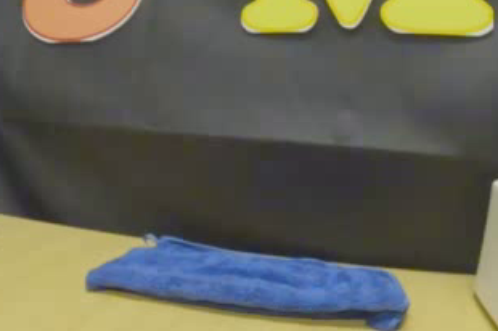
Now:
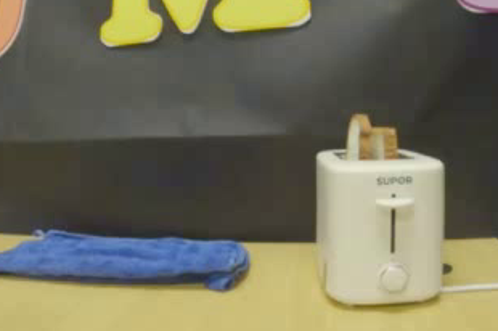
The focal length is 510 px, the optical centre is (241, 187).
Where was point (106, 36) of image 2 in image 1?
[249, 20]
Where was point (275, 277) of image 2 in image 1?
[441, 316]
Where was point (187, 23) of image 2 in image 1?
[348, 17]
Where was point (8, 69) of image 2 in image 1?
[124, 46]
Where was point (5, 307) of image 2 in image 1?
out of view
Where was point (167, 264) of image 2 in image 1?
[325, 295]
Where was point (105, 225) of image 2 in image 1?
[227, 235]
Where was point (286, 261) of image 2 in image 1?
[446, 296]
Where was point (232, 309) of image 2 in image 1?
out of view
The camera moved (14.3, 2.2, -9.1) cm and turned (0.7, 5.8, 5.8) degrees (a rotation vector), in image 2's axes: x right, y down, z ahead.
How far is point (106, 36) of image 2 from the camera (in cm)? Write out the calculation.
Match in image 1: (249, 20)
Lens distortion: too large to triangulate
Depth ≈ 82.8 cm
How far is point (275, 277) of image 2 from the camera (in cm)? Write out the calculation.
Match in image 1: (441, 316)
Lens distortion: too large to triangulate
Depth ≈ 63.4 cm
